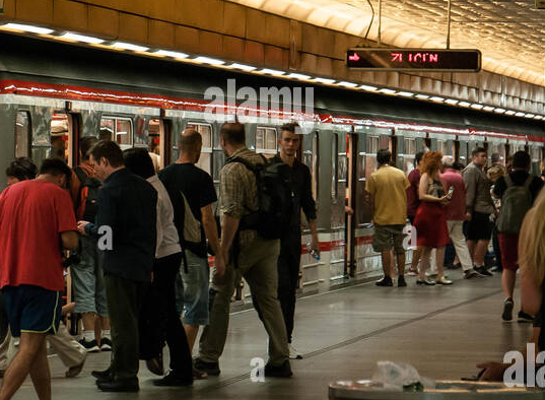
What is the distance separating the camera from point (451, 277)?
24.3 meters

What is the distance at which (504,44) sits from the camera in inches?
1117

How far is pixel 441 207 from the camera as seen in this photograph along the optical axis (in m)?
22.8

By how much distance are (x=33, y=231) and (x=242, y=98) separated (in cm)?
1241

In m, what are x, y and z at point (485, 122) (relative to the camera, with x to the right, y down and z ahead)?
(5.13, -1.87, 38.91)

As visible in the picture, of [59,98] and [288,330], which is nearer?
[288,330]

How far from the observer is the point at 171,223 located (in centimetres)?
1174

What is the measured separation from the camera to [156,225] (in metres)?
11.5

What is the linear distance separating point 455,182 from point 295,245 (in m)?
10.6

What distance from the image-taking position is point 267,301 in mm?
12097

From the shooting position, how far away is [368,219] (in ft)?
91.3

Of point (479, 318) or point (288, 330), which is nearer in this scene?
point (288, 330)

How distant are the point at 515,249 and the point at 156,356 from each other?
5.53 meters

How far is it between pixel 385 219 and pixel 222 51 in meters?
4.24

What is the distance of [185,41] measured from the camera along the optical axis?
58.8 feet

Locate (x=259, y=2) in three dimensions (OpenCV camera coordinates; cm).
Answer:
(-17, -253, 2067)

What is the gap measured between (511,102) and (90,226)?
23821 mm

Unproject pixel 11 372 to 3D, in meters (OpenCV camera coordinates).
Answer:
(-1.53, 1.01, 9.52)

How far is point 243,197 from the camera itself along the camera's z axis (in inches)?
470

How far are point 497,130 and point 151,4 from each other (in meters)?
24.7
